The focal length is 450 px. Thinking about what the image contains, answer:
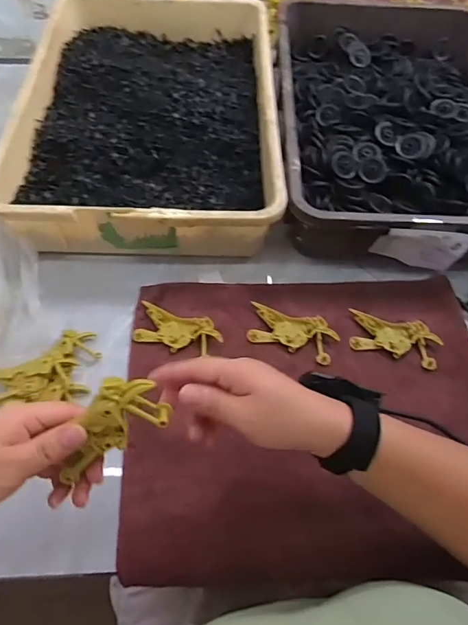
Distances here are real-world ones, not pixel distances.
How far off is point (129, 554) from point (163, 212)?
0.345 meters

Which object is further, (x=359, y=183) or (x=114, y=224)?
(x=359, y=183)

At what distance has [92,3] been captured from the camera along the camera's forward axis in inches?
29.53

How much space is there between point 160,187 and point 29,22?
0.488m

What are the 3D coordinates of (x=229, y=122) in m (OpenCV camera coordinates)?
(-0.007, -0.282, 0.658)

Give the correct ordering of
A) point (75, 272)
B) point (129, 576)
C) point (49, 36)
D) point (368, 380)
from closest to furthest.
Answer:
point (129, 576) < point (368, 380) < point (75, 272) < point (49, 36)

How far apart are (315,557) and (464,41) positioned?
3.004 ft

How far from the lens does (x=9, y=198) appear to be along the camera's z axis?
55.9cm

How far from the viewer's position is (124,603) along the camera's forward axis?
56.0 centimetres

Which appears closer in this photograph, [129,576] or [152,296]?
[129,576]

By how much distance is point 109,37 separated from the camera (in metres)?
0.745

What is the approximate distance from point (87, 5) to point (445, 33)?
66.2cm

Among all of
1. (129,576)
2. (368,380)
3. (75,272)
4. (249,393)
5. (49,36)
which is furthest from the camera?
(49,36)

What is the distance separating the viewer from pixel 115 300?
570 millimetres

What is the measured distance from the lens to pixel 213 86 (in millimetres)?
691

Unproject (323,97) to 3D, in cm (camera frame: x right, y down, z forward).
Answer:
(13.9, -33.5, 68.8)

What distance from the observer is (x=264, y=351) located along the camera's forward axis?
0.531m

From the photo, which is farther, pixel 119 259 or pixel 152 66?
pixel 152 66

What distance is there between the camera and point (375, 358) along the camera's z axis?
0.532 m

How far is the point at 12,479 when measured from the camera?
308 millimetres

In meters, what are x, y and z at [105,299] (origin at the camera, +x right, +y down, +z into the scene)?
(-0.164, -0.017, 0.571)

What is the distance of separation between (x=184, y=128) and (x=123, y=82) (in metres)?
0.117

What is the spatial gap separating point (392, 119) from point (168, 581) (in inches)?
24.66
